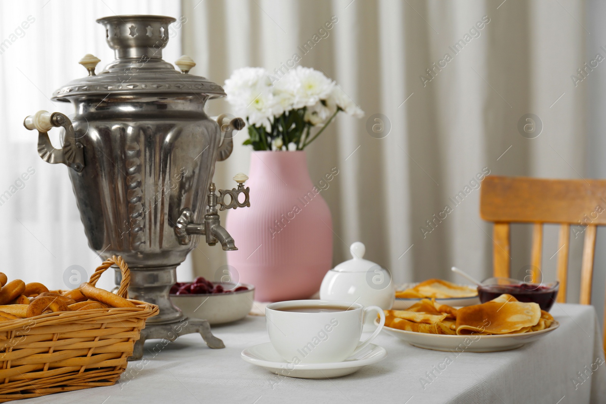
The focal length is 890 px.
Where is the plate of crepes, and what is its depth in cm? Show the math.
Location: (469, 325)
Edge pixels: (375, 322), (559, 323)
Apparent span = √((559 - 375)² + (323 - 322)²) = 184 px
Actual span ≈ 21.5 cm
Distance from the camera = focal length · actual span / apparent span = 890 · 21.5 / 184 = 104.0 cm
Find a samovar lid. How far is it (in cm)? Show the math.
Location: (137, 63)
Edge pixels: (53, 92), (219, 85)
Apparent span = √((219 - 53)² + (92 - 85)²) = 166 px
Actual span ≈ 20.2 cm
Distance from the camera = focal length · actual span / apparent span = 890 · 20.2 / 166 = 108.3 cm
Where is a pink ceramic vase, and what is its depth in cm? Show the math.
Location: (281, 230)
Edge pixels: (280, 152), (283, 300)
Apparent span = √((283 - 280)² + (300 - 152)²) = 148 px
Actual span ≈ 22.7 cm
Distance from the camera = focal length · actual span / apparent span = 890 · 22.7 / 148 = 136.5 cm
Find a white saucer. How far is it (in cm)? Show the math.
Location: (311, 370)
Edge pixels: (242, 358), (386, 355)
Apparent span = √((386 - 242)² + (358 - 355)²) = 144 px
Actual span ≈ 15.2 cm
Distance from the camera = focal length · actual span / apparent span = 890 · 15.2 / 144 = 93.9 cm
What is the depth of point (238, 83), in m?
1.421
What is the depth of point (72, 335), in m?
0.899
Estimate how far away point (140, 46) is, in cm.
109.7
